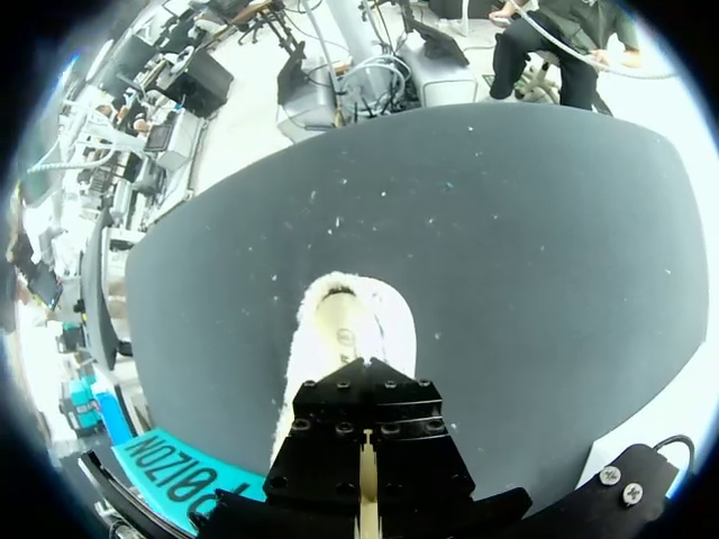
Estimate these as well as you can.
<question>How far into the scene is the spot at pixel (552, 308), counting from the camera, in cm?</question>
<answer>15 centimetres</answer>
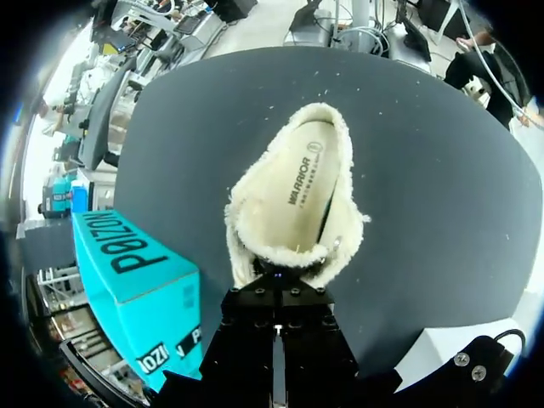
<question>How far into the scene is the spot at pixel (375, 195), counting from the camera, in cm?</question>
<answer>18 centimetres</answer>
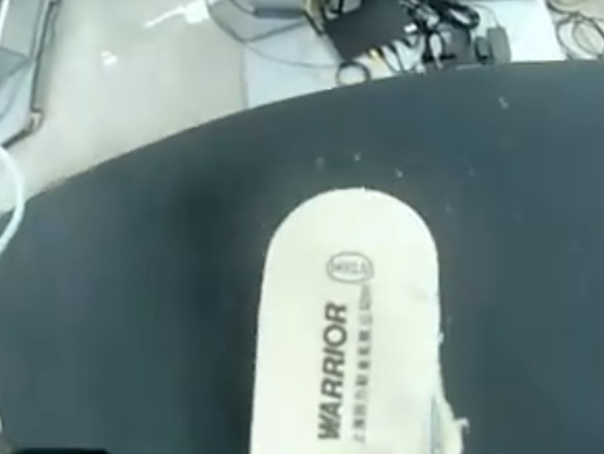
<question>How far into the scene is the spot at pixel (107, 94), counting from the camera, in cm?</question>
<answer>141 centimetres</answer>
